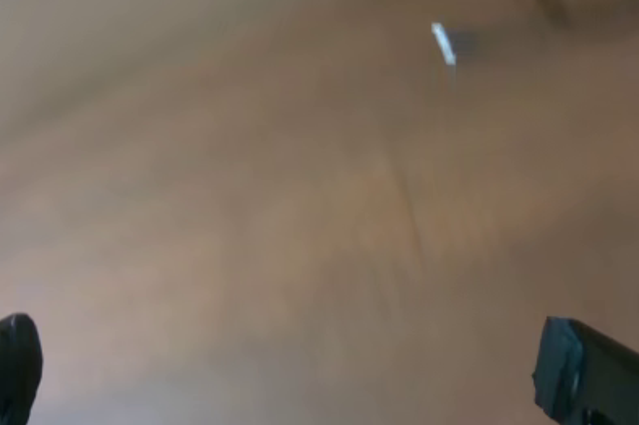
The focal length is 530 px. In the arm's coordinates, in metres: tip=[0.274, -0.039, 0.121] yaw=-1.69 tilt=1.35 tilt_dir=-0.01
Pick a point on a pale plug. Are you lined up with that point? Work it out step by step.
Pale plug: at (443, 42)
Where the gripper would land if lowered straight down: below the picture
Error right in the picture ≈ 0.057 m
Error up in the picture ≈ 0.307 m
Picture right, in the arm's axes = (cos(yaw), sin(yaw)) = (cos(-1.69), sin(-1.69)) = (-0.119, -0.993)
Picture up, in the arm's axes = (-sin(yaw), cos(yaw)) = (0.993, -0.119)
Move = error right × picture right + error up × picture up = 0.057 × (-0.119, -0.993) + 0.307 × (0.993, -0.119) = (0.298, -0.093) m
New position = tip + move = (0.274, -0.039) + (0.298, -0.093) = (0.572, -0.132) m
Length of the move = √(0.298² + (-0.093)²) = 0.312 m
Lined up (within 0.02 m)? 0.312 ≥ 0.02, so no
